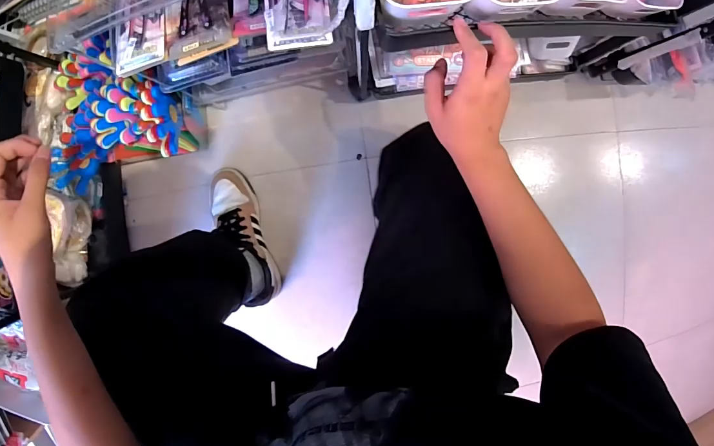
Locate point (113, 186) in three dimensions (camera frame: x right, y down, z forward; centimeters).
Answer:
(-54.1, -7.6, 75.4)

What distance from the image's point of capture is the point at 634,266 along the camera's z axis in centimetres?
83.8

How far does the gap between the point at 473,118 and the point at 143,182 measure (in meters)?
0.760

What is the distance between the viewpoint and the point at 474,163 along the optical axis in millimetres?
414

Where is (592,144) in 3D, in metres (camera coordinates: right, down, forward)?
(0.553, -0.186, 0.809)

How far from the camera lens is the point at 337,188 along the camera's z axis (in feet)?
2.694

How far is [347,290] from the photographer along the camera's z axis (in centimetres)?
84.1

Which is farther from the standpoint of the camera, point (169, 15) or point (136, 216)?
point (136, 216)

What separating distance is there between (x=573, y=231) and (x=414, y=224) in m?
0.572

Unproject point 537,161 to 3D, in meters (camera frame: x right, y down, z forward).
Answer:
(0.411, -0.142, 0.835)

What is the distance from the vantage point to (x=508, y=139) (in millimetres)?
845

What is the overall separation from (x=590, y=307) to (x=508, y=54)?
0.916 ft

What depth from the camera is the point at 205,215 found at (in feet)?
2.737

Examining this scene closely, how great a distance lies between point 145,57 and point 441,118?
13.56 inches

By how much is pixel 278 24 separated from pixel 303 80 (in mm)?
408

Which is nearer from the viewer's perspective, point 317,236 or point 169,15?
point 169,15

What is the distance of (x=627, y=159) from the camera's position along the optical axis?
0.794 metres

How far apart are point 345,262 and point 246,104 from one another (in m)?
0.398

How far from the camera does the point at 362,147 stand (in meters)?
0.812

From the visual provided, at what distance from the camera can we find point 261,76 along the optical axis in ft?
2.513
